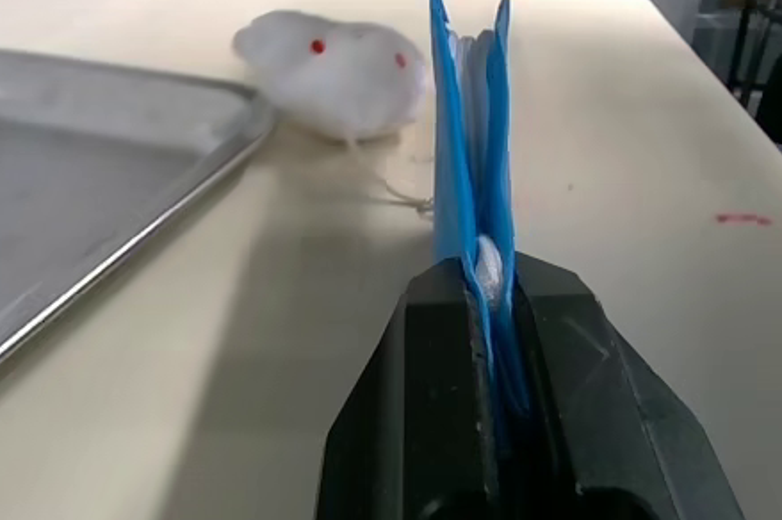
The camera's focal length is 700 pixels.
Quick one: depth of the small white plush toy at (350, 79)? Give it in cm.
Close to 28.0 cm.
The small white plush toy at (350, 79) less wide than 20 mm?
no
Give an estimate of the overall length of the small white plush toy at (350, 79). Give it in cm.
Estimated 8.3 cm.
